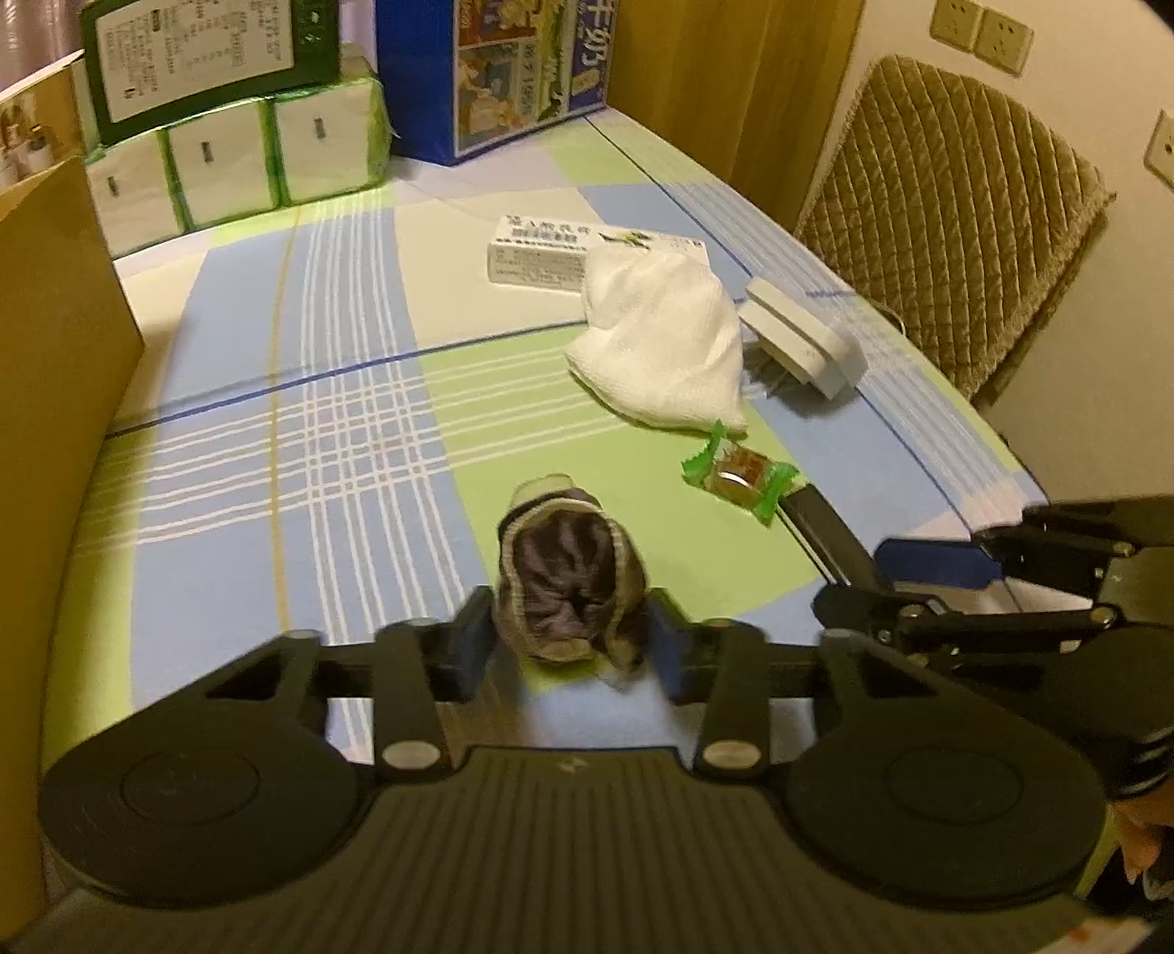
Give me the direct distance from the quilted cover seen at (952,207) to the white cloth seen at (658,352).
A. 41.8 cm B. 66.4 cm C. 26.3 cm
B
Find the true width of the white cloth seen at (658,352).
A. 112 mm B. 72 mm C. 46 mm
B
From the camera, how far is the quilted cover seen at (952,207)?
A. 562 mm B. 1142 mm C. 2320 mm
A
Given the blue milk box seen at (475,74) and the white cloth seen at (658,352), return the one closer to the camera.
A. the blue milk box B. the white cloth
B
